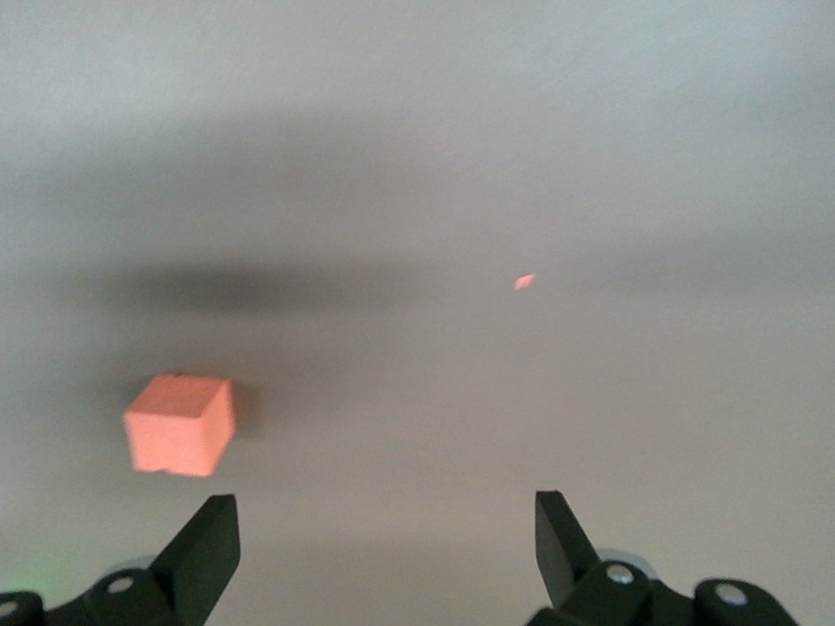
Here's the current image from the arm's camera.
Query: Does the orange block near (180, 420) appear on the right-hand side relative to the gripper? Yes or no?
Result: No
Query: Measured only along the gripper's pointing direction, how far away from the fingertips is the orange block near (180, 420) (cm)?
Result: 24.0 cm
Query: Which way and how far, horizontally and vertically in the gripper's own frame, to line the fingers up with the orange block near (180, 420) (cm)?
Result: 18.1 cm left, then 5.4 cm down
